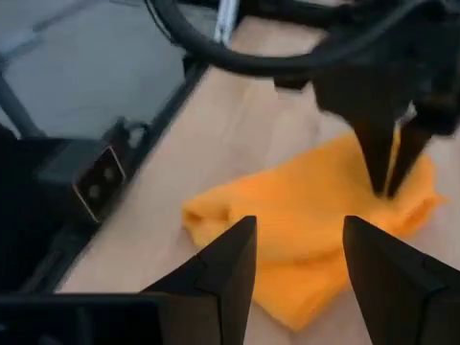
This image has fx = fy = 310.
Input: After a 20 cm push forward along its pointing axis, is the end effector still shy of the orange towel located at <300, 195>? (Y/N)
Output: N
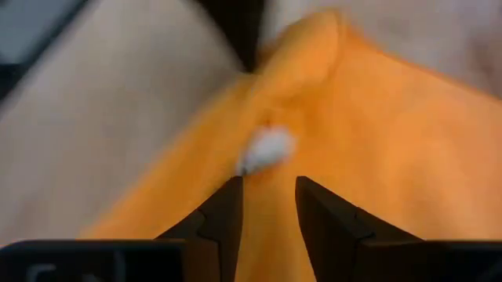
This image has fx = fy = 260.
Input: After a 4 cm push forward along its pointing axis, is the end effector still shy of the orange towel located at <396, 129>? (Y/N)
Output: Y
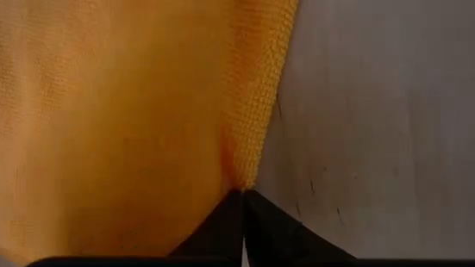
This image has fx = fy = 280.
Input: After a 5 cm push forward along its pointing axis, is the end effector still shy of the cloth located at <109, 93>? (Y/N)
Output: N
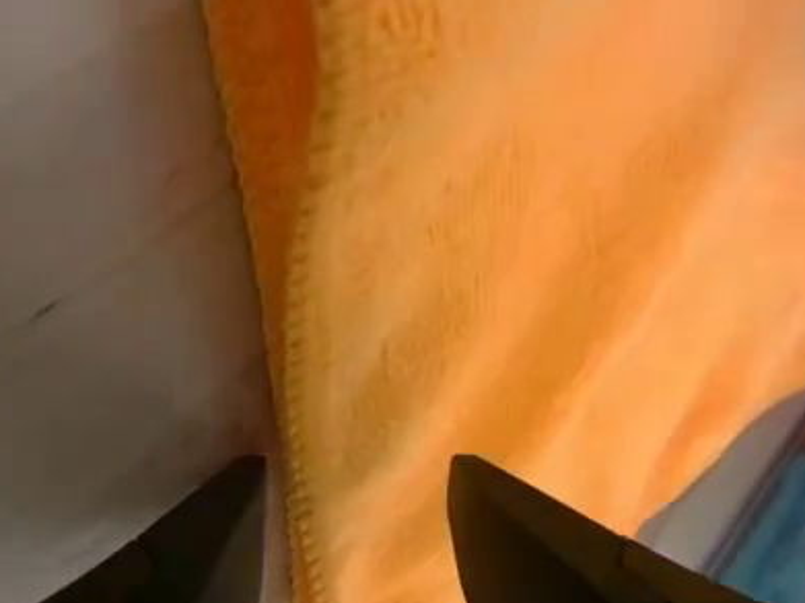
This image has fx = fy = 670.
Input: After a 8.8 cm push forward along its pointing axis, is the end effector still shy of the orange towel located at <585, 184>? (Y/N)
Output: N
